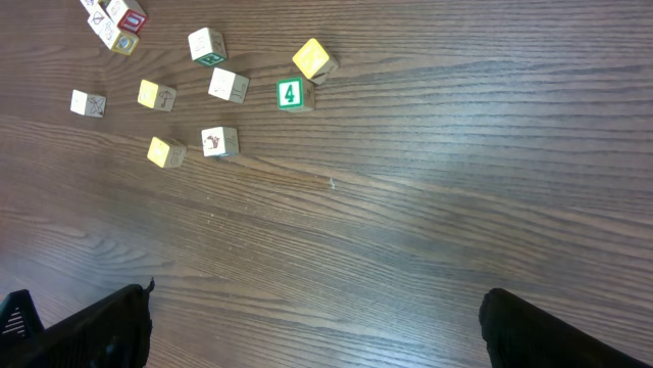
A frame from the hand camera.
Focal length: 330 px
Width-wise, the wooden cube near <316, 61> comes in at 4 cm.
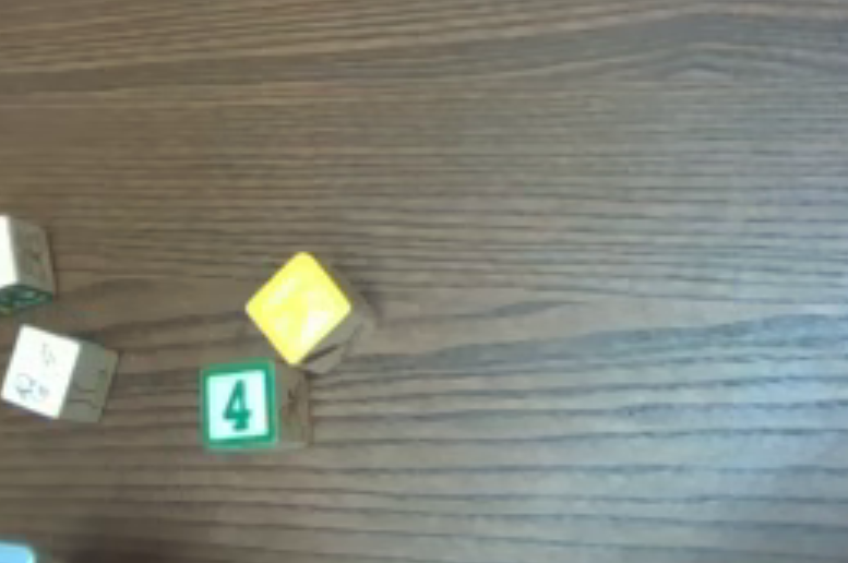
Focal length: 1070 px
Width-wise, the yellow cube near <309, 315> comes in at 4 cm.
